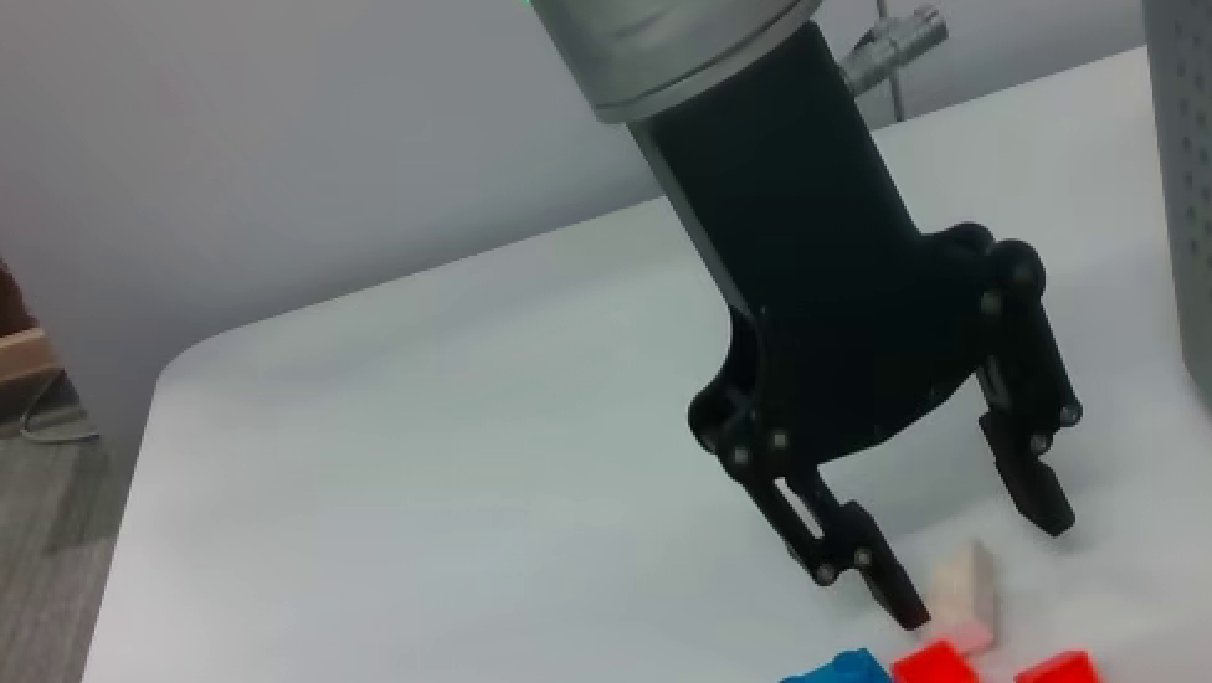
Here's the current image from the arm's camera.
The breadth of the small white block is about 17 mm.
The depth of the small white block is 387 mm.
